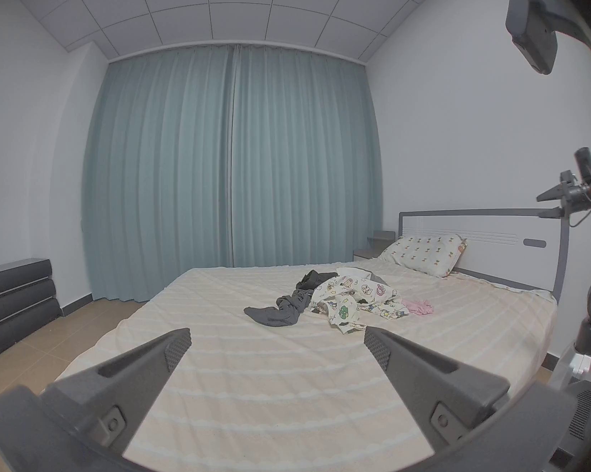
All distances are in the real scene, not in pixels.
Operator: Any idea how far the spot at pixel x=255, y=98 is from the spot at pixel x=329, y=123?
Robot: 2.7ft
Operator: Any idea how far the spot at pixel x=240, y=142 is from the spot at pixel x=130, y=230?
Robot: 4.5ft
Operator: Any idea how far the spot at pixel x=329, y=340 is from the spot at pixel x=393, y=328?
Robot: 0.8ft
Operator: What's the depth to the spot at pixel x=255, y=98?
Robot: 5.3ft
Operator: depth of the spot at pixel x=393, y=328
Robot: 1.8ft
Operator: I need to know which is nearer the camera, the spot at pixel x=329, y=340 or the spot at pixel x=282, y=191.
Robot: The spot at pixel x=329, y=340
